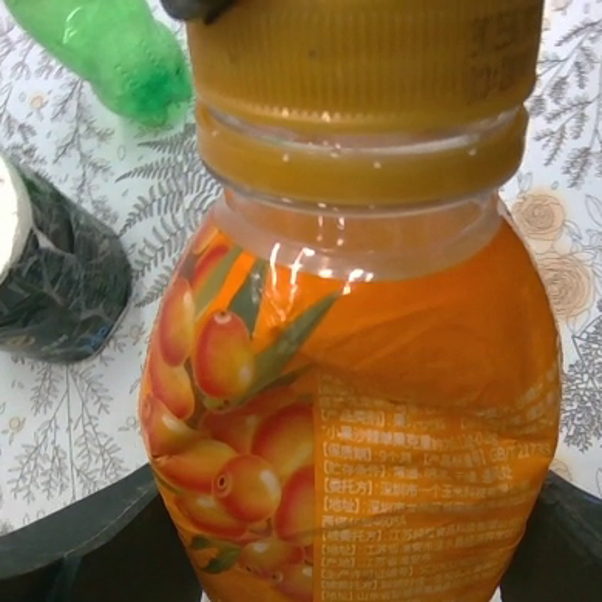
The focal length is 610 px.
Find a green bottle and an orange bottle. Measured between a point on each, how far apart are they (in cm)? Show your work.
Green bottle: pixel (110, 42), depth ≈ 32.0 cm
Orange bottle: pixel (349, 400), depth ≈ 7.8 cm
Offset in the image plane ≈ 22.3 cm
Depth offset = 32.0 - 7.8 = 24.2 cm
Total distance = sqrt(offset in the image plane^2 + depth offset^2) = sqrt(22.3^2 + 24.2^2) = 32.9 cm
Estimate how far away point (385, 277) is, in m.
0.070
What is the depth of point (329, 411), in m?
0.079
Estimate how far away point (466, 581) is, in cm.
10.1
